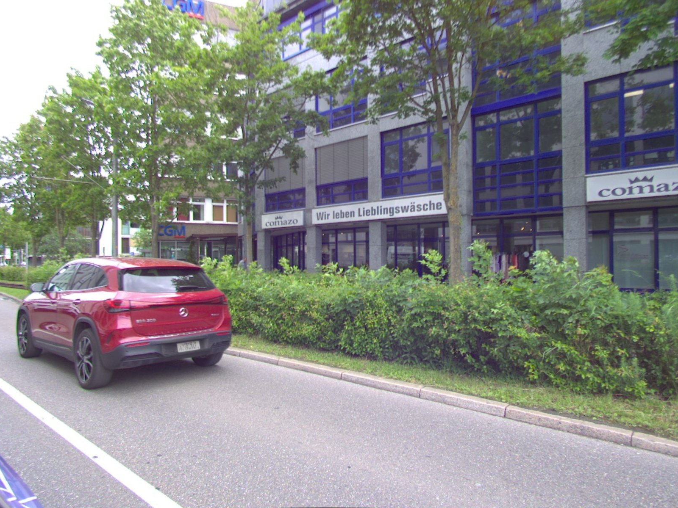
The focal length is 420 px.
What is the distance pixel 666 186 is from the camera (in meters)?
11.7

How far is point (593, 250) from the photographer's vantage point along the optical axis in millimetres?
15254

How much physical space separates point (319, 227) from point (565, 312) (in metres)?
16.3

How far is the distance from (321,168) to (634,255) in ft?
41.9

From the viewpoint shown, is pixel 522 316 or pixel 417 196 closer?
pixel 522 316

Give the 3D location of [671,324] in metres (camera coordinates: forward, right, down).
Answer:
(4.07, 3.13, 0.65)

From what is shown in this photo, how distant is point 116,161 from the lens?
80.0 ft

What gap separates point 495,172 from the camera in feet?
50.6

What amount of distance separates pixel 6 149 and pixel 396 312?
41.7 m

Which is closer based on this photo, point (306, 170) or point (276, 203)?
point (306, 170)

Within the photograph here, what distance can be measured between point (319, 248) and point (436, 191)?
21.6 ft

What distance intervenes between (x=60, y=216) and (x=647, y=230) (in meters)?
35.5

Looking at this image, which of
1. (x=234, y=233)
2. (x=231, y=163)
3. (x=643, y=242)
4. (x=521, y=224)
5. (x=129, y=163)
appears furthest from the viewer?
(x=234, y=233)

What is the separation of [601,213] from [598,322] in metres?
13.1

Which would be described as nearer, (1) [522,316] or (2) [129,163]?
(1) [522,316]

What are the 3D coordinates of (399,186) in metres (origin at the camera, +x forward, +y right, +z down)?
(17.37, 2.47, -2.68)

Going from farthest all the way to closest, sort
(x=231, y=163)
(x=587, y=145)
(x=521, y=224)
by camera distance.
(x=521, y=224), (x=231, y=163), (x=587, y=145)

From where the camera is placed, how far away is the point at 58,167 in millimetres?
30747

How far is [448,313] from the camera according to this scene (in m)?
5.35

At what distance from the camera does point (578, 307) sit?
4641 mm

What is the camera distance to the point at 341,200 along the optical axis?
63.4ft

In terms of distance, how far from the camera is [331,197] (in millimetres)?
19728

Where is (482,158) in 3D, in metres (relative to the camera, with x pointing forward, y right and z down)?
(17.33, 5.84, -3.75)
